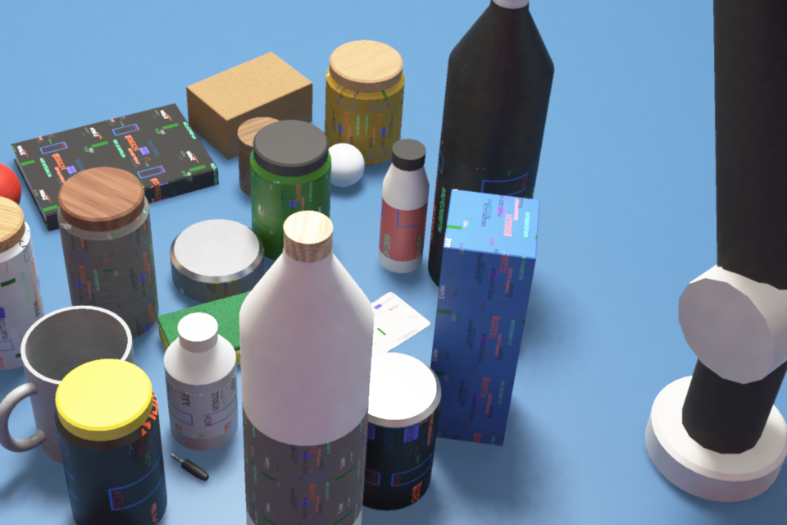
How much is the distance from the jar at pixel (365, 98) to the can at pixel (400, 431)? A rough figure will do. About 17 in
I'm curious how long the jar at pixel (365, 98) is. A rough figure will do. About 5 in
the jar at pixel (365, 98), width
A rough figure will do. About 3 in
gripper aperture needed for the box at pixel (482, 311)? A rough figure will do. About 3 in
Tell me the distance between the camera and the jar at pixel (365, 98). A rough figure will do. About 50 in
